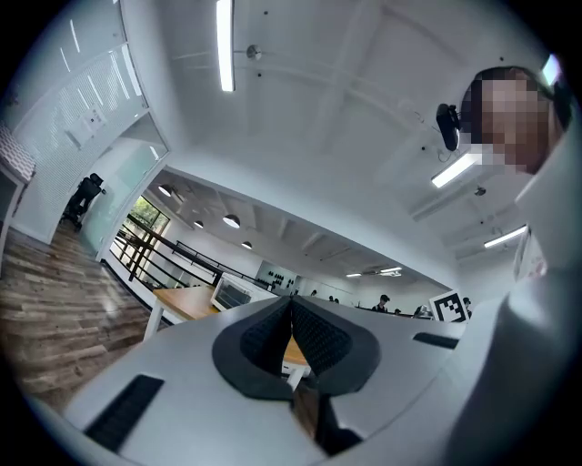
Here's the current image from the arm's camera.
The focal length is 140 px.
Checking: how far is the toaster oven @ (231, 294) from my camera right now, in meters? 0.846
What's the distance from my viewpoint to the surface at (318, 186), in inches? 93.8
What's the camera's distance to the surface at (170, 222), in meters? 5.500
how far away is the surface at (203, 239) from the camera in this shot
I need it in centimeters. 624.5
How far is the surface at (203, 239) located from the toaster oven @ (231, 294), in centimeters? 667.9
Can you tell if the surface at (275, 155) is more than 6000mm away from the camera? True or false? False.
